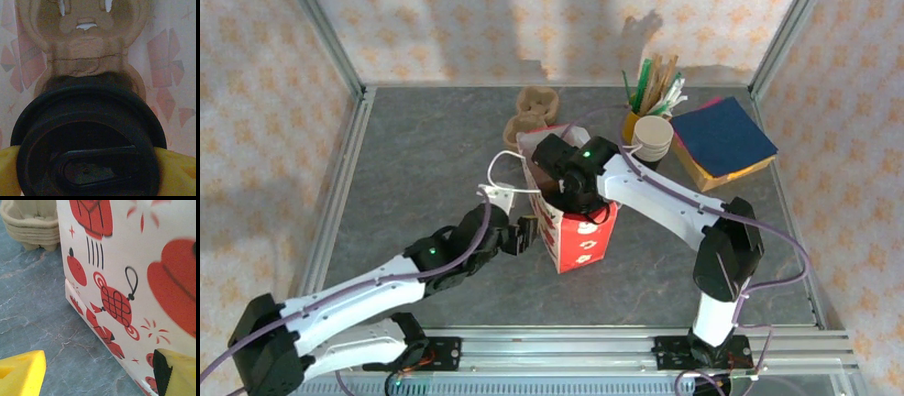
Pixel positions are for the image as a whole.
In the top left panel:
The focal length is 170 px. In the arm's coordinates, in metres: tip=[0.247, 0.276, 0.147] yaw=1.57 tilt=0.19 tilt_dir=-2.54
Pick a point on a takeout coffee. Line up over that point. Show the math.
Takeout coffee: at (88, 153)
Going straight down, the gripper lands at: (88, 155)
Gap right in the picture ≈ 0.001 m
Gap up in the picture ≈ 0.007 m
Picture right, in the arm's axes = (cos(yaw), sin(yaw)) = (cos(1.57), sin(1.57)) = (0.001, 1.000)
Picture up, in the arm's axes = (-sin(yaw), cos(yaw)) = (-1.000, 0.001)
Move = gap right × picture right + gap up × picture up = 0.001 × (0.001, 1.000) + 0.007 × (-1.000, 0.001) = (-0.007, 0.001) m
New position = tip + move = (0.247, 0.276) + (-0.007, 0.001) = (0.240, 0.277) m
Distance to move = √((-0.007)² + 0.001²) = 0.007 m
Lined up before moving (within 0.02 m)? 0.007 < 0.02, so yes
